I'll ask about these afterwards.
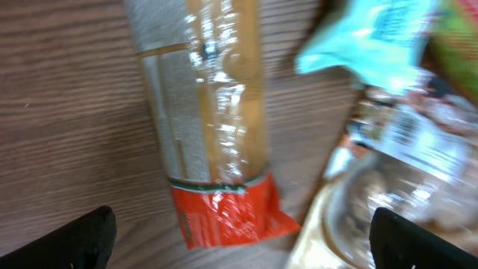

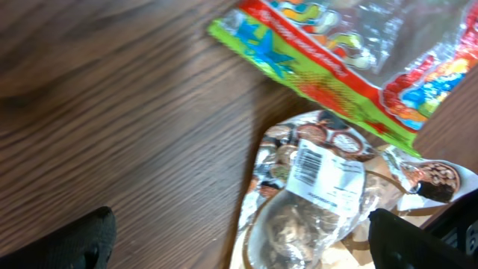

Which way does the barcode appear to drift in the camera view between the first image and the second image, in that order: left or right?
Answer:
Left
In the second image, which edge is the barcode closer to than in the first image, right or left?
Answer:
Left
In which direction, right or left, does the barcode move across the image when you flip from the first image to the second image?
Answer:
Left
